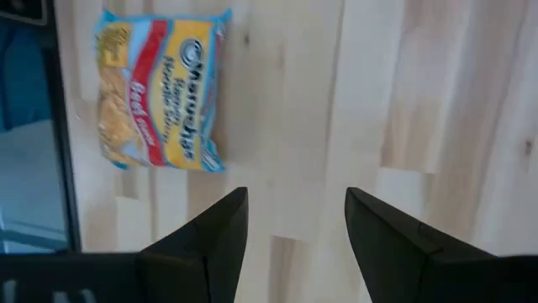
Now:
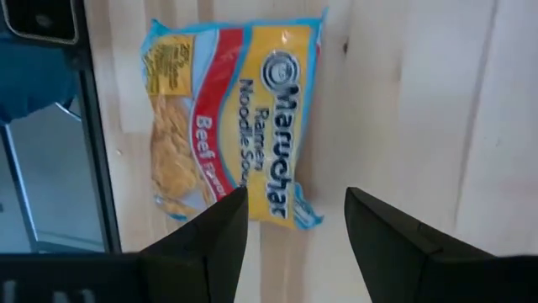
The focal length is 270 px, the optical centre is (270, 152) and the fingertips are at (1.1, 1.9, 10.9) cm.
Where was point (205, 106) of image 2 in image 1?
[138, 75]
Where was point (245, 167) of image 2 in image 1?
[167, 122]
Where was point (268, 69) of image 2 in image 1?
[184, 50]
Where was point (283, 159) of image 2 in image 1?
[192, 115]
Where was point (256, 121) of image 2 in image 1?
[174, 88]
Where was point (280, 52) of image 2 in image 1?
[192, 39]
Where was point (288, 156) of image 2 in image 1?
[194, 113]
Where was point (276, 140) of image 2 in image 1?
[188, 101]
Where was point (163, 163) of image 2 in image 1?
[106, 118]
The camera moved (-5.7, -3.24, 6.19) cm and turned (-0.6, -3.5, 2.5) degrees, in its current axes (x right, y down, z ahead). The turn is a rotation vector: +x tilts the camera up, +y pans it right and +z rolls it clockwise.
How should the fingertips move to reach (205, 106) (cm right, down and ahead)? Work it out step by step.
Match in image 1: (138, 75)
Lens distortion: small
With the camera's turn undone = (138, 75) rotated by (0.6, 3.5, -2.5) degrees = (154, 79)
Parallax in x = 154 − 205 = -51 px
Pixels from centre = 154 − 270 = -116 px
Depth = (focal length × move right − pixels from centre × move ahead) ÷ parallax = (270 × (-5.7) − (-116) × 6.19) ÷ (-51) = (-1539 − (-718.04)) ÷ (-51) = -820.96 ÷ (-51) = 16.1 cm
Right of the camera = (x − centre x) × depth ÷ focal length = (205 − 270) × 16.1 ÷ 270 = -3.9 cm
Down from the camera = (y − centre y) × depth ÷ focal length = (106 − 152) × 16.1 ÷ 270 = -2.7 cm
From the fingertips = (right, down, depth) − fingertips = (-3.9, -2.7, 16.1) − (1.1, 1.9, 10.9) = (-5.0, -4.6, 5.2) cm
Between the fingers? no
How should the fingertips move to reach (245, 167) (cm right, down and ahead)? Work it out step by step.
Match in image 1: (167, 122)
Lens distortion: small
With the camera's turn undone = (167, 122) rotated by (0.6, 3.5, -2.5) degrees = (184, 124)
Parallax in x = 184 − 245 = -61 px
Pixels from centre = 184 − 270 = -86 px
Depth = (focal length × move right − pixels from centre × move ahead) ÷ parallax = (270 × (-5.7) − (-86) × 6.19) ÷ (-61) = (-1539 − (-532.34)) ÷ (-61) = -1006.66 ÷ (-61) = 16.5 cm
Right of the camera = (x − centre x) × depth ÷ focal length = (245 − 270) × 16.5 ÷ 270 = -1.5 cm
Down from the camera = (y − centre y) × depth ÷ focal length = (167 − 152) × 16.5 ÷ 270 = 0.9 cm
From the fingertips = (right, down, depth) − fingertips = (-1.5, 0.9, 16.5) − (1.1, 1.9, 10.9) = (-2.6, -1.0, 5.6) cm
Between the fingers? no
